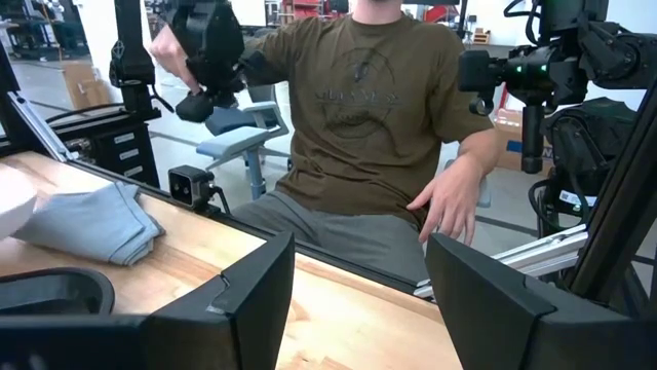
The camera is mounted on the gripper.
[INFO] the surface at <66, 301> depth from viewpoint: 298 mm
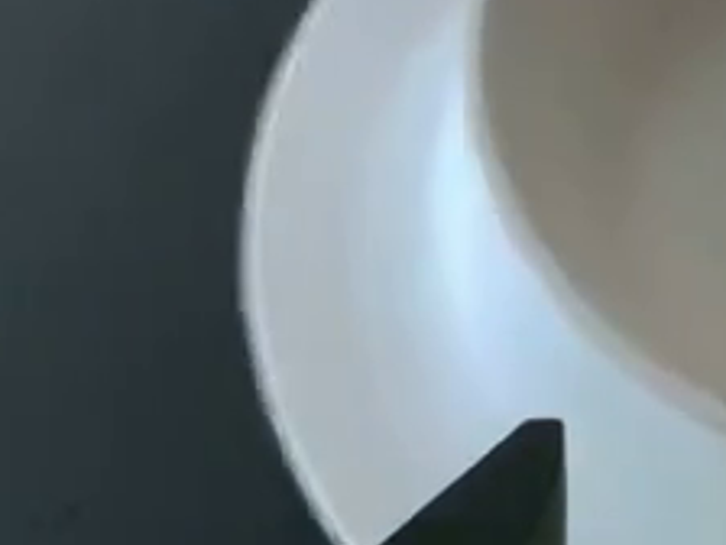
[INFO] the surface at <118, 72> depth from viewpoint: 353 mm
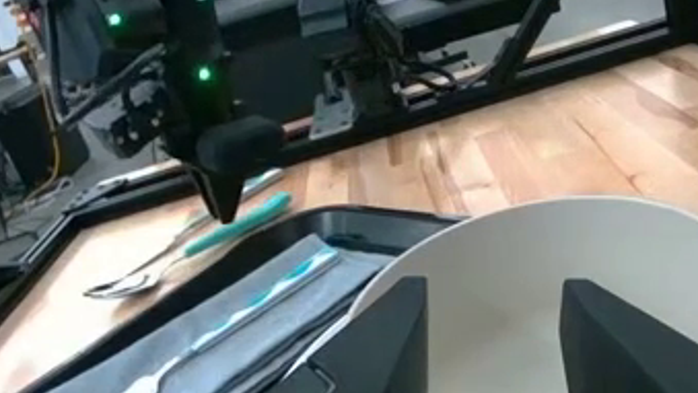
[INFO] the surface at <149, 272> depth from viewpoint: 613 mm
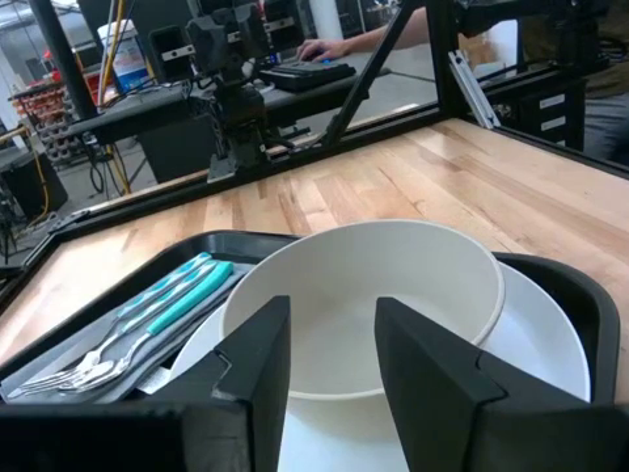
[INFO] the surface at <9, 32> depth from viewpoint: 3964 mm
